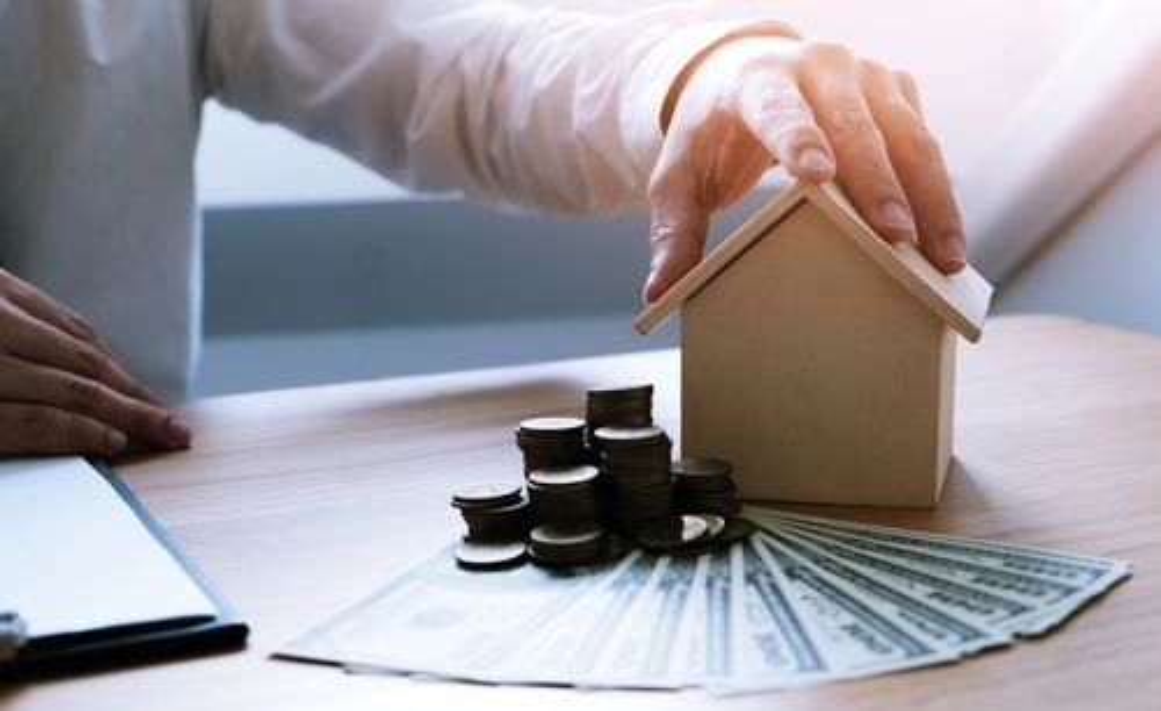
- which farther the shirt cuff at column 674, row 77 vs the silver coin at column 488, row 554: shirt cuff
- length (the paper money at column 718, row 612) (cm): 26.5
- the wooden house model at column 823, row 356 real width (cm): 12.1
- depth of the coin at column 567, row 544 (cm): 69.2
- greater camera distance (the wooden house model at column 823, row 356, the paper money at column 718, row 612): wooden house model
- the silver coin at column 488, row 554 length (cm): 2.3
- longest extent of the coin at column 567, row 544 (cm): 2.5
